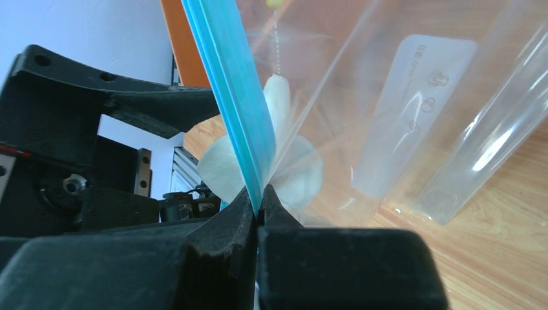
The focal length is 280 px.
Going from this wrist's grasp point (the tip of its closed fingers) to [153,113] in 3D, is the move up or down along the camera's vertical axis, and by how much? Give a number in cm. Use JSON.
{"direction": "up", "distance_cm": 4.5}

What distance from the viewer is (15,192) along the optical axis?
144 millimetres

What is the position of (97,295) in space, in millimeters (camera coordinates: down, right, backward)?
(15, -19, -30)

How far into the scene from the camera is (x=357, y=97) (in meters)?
0.331

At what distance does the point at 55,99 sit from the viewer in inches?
6.44

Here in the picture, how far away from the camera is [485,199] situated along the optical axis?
10.09 inches

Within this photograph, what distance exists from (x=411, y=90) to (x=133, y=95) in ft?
0.891

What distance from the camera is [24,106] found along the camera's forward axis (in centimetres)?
15.2

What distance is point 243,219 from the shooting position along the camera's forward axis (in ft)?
0.309

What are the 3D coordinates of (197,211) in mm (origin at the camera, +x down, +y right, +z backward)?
(120, -153, -573)

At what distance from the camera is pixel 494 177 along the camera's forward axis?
0.251m

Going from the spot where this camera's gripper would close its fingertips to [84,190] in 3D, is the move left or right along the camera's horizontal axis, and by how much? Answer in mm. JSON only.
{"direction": "left", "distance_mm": 106}

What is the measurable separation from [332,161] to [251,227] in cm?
26.7

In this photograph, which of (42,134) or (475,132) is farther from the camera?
(475,132)

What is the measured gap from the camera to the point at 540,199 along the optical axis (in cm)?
22.8

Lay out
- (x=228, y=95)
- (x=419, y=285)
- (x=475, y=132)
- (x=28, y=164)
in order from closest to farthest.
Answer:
(x=419, y=285) < (x=228, y=95) < (x=28, y=164) < (x=475, y=132)

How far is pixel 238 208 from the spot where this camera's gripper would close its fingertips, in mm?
44

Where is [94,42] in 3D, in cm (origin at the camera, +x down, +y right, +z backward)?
(-25.6, -40.9, -63.6)

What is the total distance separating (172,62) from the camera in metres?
0.755

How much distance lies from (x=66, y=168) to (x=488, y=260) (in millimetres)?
349

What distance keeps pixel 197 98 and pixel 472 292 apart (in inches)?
12.20

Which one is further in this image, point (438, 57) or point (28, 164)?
point (438, 57)

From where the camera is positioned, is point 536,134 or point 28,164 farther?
point 536,134

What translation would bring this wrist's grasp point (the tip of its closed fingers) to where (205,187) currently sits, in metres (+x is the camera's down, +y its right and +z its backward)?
(0.060, -0.146, -0.488)

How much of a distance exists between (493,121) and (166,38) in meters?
0.728

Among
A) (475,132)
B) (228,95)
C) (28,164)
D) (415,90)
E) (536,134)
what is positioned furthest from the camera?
(415,90)

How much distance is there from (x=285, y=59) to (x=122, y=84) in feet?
0.732
